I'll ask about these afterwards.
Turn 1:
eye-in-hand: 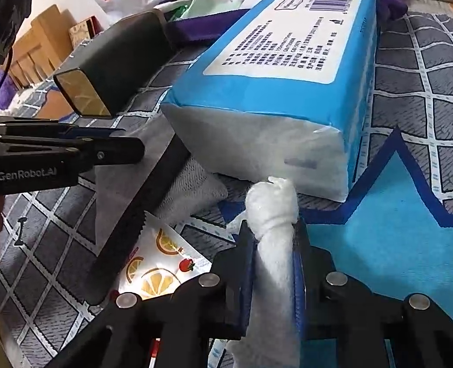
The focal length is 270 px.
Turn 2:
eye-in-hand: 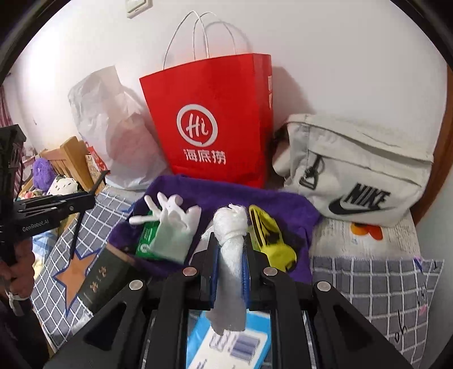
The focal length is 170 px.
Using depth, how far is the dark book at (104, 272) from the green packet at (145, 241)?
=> 10.6 cm
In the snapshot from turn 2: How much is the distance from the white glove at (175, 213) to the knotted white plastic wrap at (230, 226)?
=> 22.2 cm
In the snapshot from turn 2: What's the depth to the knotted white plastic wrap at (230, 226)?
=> 10.9 cm
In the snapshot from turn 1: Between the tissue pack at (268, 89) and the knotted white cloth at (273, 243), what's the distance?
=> 6.0 cm
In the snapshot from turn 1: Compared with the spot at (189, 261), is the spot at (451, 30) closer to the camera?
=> nope
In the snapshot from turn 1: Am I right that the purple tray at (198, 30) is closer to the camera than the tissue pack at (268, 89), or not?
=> nope
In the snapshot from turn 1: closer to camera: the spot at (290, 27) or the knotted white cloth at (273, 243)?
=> the knotted white cloth at (273, 243)
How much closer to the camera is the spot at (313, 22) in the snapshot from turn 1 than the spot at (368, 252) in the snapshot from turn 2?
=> 11.0 cm
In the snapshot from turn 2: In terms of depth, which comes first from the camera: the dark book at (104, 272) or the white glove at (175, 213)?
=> the dark book
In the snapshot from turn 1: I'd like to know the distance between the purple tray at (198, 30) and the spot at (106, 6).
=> 38.5 cm
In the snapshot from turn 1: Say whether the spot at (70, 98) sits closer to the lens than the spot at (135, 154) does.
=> nope
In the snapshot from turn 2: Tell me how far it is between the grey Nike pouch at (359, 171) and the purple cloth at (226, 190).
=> 25.4 cm
